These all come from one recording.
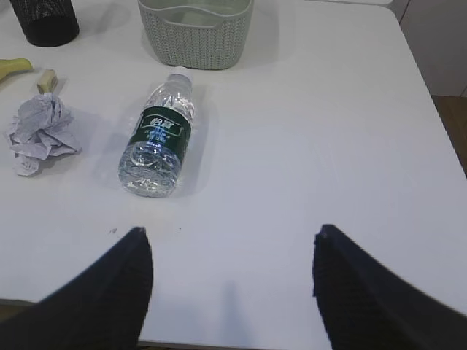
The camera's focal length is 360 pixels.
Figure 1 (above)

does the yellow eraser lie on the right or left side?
left
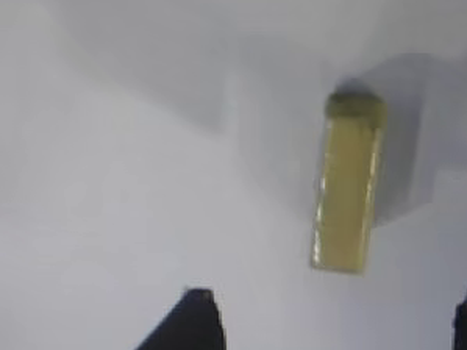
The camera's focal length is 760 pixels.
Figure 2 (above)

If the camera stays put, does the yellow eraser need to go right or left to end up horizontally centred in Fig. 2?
left
